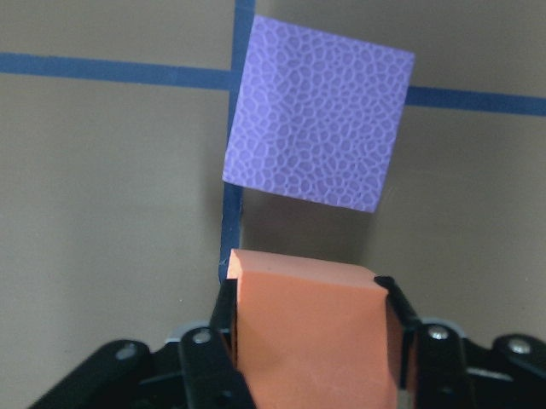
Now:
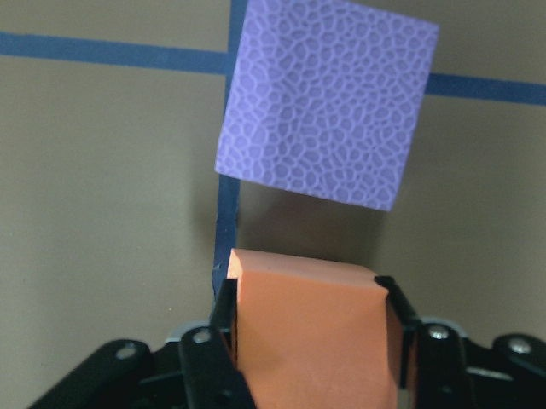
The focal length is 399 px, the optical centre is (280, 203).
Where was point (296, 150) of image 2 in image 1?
[292, 161]
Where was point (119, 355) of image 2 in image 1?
on the gripper
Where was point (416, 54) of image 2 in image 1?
[395, 78]
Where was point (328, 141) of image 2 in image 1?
[319, 154]
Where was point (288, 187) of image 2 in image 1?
[286, 193]
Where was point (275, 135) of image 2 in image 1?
[274, 149]
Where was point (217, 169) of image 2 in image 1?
[224, 179]
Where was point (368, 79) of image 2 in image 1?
[354, 100]
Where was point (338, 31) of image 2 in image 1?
[327, 60]
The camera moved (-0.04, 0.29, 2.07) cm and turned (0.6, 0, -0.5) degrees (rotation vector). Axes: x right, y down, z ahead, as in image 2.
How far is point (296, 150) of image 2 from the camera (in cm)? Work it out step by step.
Same point in image 1: (292, 161)
Lens distortion: small
Without the rotation = (292, 161) rotated by (-0.6, 0, 0.5) degrees = (292, 165)
Disparity in y = 165 - 150 = 15 px
Pixels from centre = 165 - 203 = -38 px
Depth = (focal length * move down - pixels from centre * move ahead) / disparity = (399 * 0.29 - (-38) * 2.07) / 15 = (115.71 - (-78.66)) / 15 = 194.37 / 15 = 13.0 cm
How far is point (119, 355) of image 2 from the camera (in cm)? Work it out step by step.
Same point in image 1: it moves with the camera, so can't triangulate
Depth by eye: about 10.2 cm
